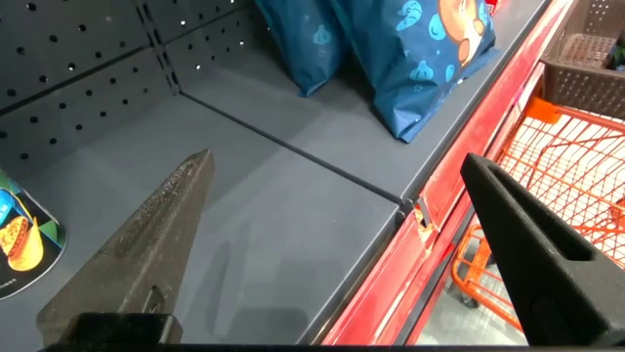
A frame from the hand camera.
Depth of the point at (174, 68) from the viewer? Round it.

16 inches.

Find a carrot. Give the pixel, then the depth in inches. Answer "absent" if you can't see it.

absent

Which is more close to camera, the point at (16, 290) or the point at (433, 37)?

The point at (16, 290).

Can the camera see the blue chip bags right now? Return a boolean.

True

